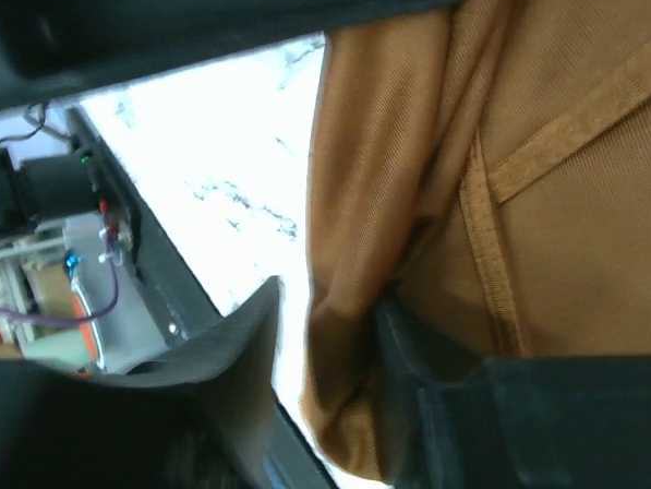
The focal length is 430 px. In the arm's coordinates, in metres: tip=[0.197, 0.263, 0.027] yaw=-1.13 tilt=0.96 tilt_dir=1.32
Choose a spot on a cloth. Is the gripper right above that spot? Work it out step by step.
Cloth: at (499, 171)
Going straight down, the gripper lands at: (326, 285)
Gap right in the picture ≈ 0.052 m
Gap up in the picture ≈ 0.045 m
Picture right, in the arm's axes = (cos(yaw), sin(yaw)) = (cos(-1.13), sin(-1.13)) = (0.427, -0.904)
Picture up, in the arm's axes = (-sin(yaw), cos(yaw)) = (0.904, 0.427)
Move = gap right × picture right + gap up × picture up = 0.052 × (0.427, -0.904) + 0.045 × (0.904, 0.427) = (0.063, -0.028) m
Target = tip + move = (0.197, 0.263) + (0.063, -0.028) = (0.260, 0.235) m
Length of the move = √(0.063² + (-0.028)²) = 0.069 m
Lined up (within 0.02 m)? 0.069 ≥ 0.02, so no
